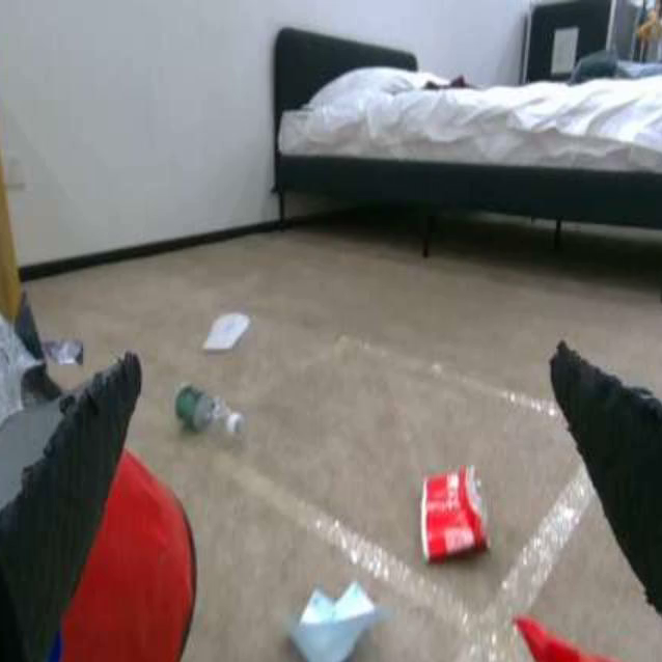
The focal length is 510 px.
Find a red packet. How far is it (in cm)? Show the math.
Position in the image: (453, 520)
Edges: (421, 521), (483, 506)
Apparent span = sqrt((483 - 421)**2 + (521 - 506)**2) = 64 px
Actual span ~ 8.7 cm
Depth = focal length * actual span / apparent span = 510 * 8.7 / 64 = 69.3 cm
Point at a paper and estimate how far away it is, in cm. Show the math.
Position in the image: (329, 629)
Edges: (304, 657), (361, 587)
Apparent span = sqrt((361 - 304)**2 + (657 - 587)**2) = 90 px
Actual span ~ 10.0 cm
Depth = focal length * actual span / apparent span = 510 * 10.0 / 90 = 56.7 cm
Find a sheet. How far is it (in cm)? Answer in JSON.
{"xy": [661, 122], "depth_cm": 164.3}
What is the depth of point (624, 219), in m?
1.789
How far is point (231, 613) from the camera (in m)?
0.628
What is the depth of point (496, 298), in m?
1.781
